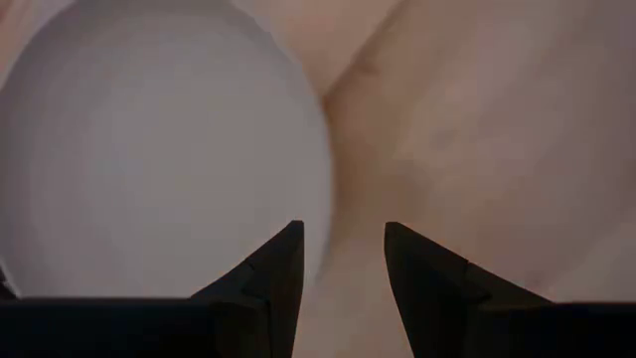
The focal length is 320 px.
Please say if the beige plate near 159,149 is on the left or right of the tool.
=> Left
Quick one: in the hand's frame, is the beige plate near 159,149 up or down from the tool line, and how far? (in metres)
=> 0.010 m up
Would a 0.1 m advance of the TCP along its approach vector fall short of the beige plate near 159,149?
=> Nope
